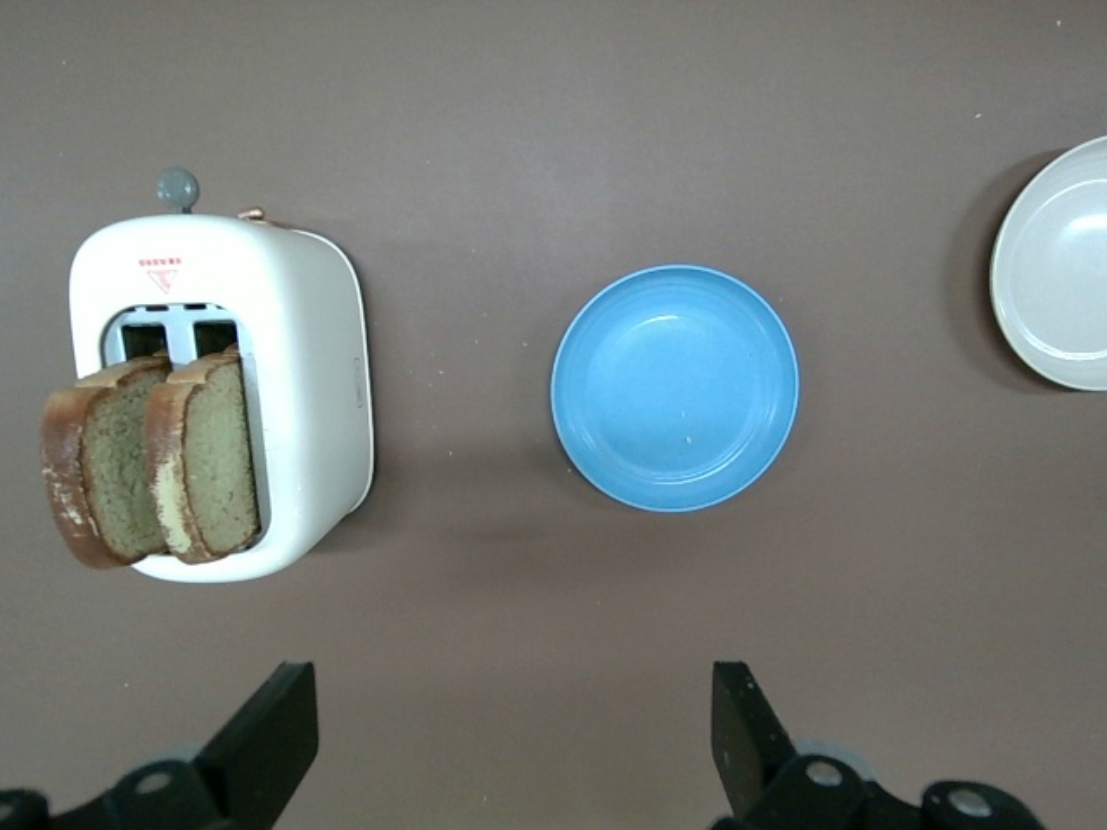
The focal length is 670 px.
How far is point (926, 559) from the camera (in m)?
0.589
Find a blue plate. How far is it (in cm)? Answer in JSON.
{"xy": [675, 388], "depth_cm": 55.1}
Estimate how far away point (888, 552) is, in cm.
58.7
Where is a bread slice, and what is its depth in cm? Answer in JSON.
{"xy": [94, 466], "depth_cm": 33.1}
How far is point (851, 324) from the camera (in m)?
0.551
